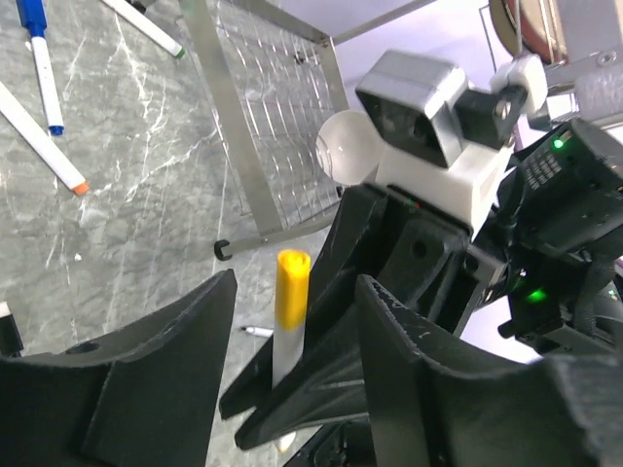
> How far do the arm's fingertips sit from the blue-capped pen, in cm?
25.5
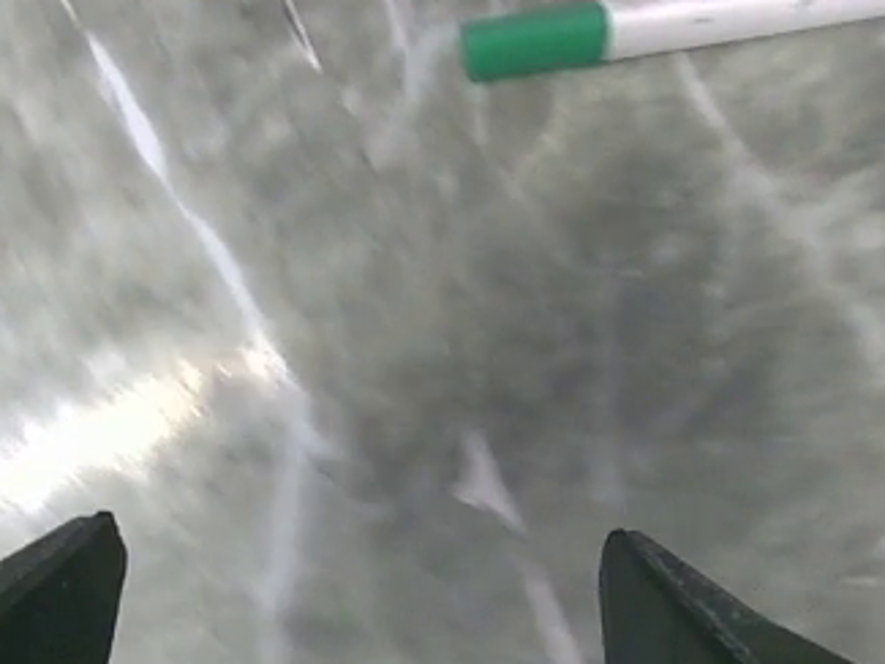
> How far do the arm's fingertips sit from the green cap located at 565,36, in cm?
12.7
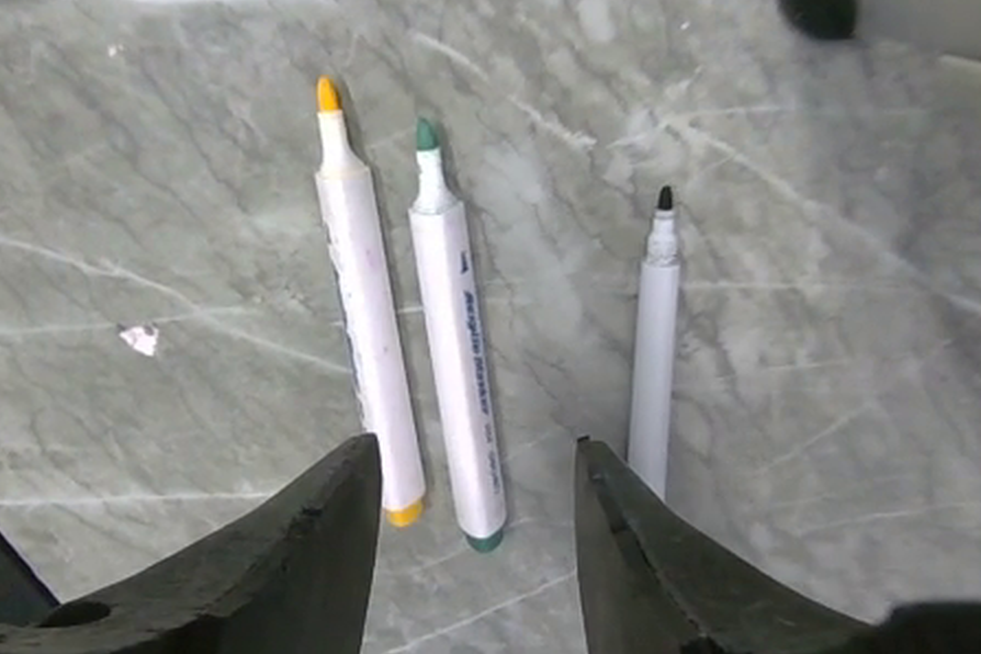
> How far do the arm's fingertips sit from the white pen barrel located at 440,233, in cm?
6.8
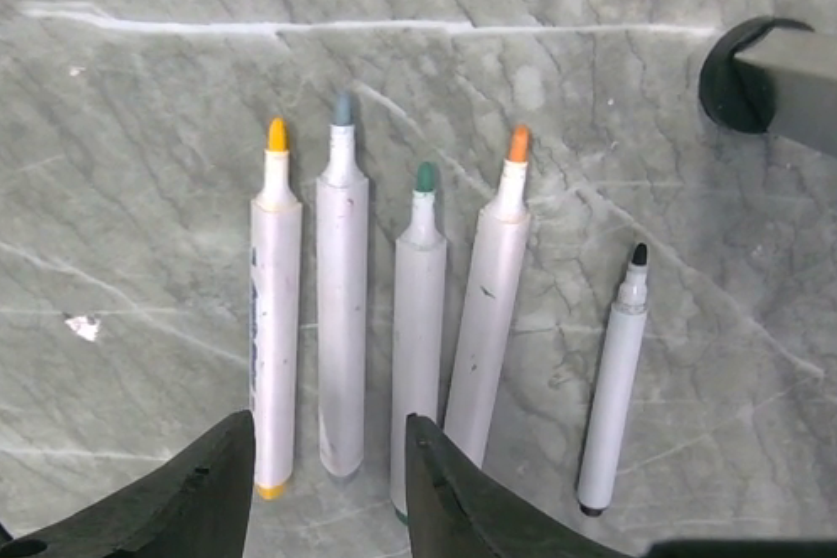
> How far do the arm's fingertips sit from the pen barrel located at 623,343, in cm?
8.4
